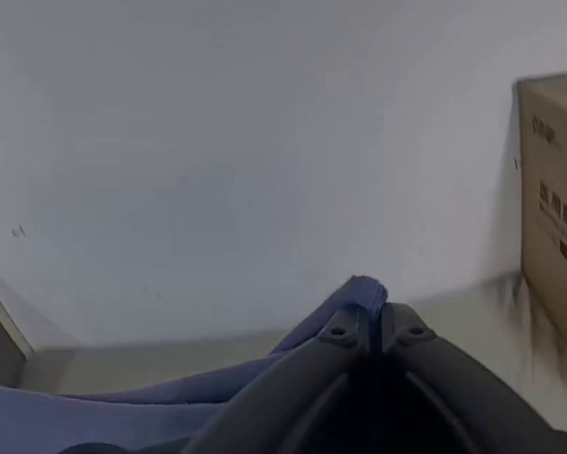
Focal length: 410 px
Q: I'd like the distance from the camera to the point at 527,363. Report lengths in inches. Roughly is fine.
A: It's about 28 inches away.
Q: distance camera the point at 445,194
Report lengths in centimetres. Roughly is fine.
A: Its depth is about 83 centimetres.
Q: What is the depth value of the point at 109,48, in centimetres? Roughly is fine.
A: 72 centimetres, roughly.
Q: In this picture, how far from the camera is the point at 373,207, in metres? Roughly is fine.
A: The point at 373,207 sits about 0.86 metres away.
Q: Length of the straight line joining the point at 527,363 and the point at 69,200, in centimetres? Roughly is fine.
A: ~106 centimetres
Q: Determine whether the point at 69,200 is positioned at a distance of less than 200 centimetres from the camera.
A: yes
